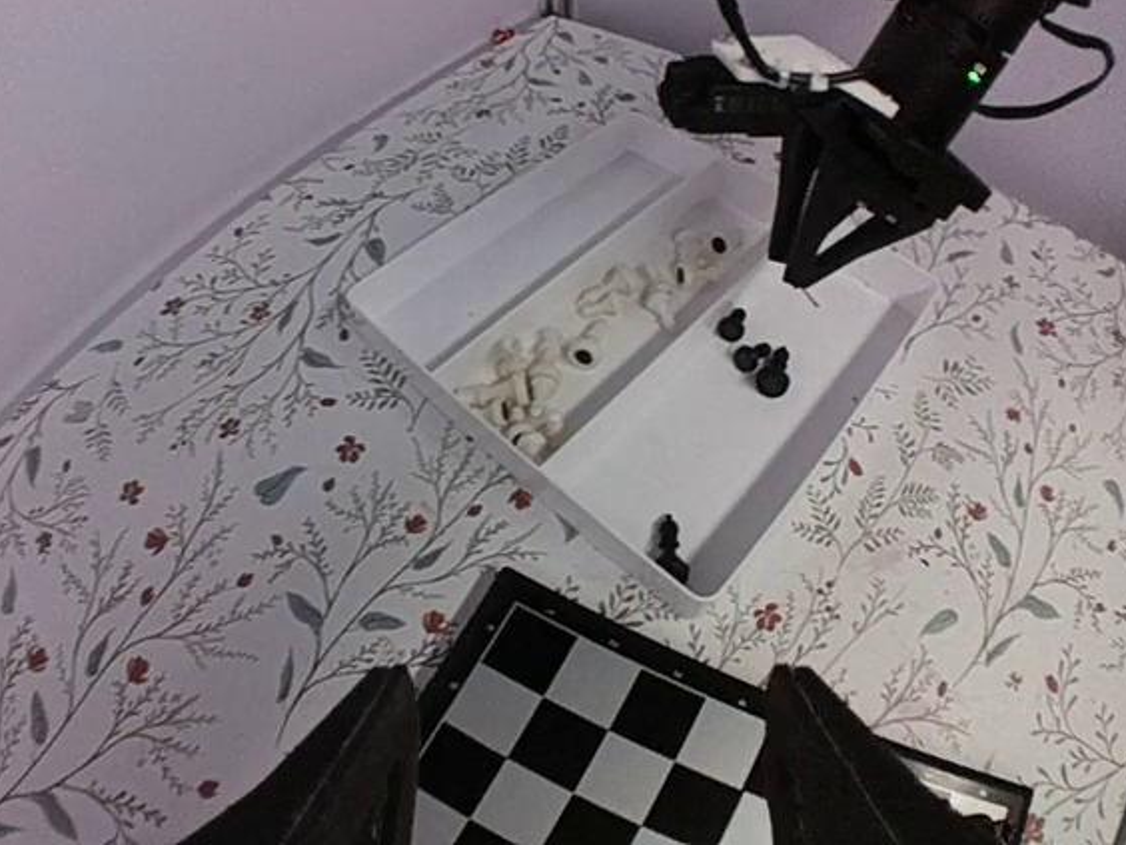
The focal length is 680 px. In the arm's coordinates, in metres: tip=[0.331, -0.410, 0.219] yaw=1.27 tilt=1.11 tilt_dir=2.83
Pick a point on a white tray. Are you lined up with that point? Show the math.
White tray: at (671, 434)
Spot straight below the gripper: (577, 770)
Error right in the image ≈ 0.049 m
Error up in the image ≈ 0.174 m
Image right, in the arm's axes = (cos(yaw), sin(yaw)) = (cos(1.27), sin(1.27)) = (0.296, 0.955)
Image up, in the arm's axes = (-sin(yaw), cos(yaw)) = (-0.955, 0.296)
Move = error right × image right + error up × image up = 0.049 × (0.296, 0.955) + 0.174 × (-0.955, 0.296) = (-0.152, 0.098) m
Goal = tip + move = (0.331, -0.410) + (-0.152, 0.098) = (0.179, -0.312) m
Length of the move = √((-0.152)² + 0.098²) = 0.181 m
Lined up (within 0.02 m)? 0.181 ≥ 0.02, so no
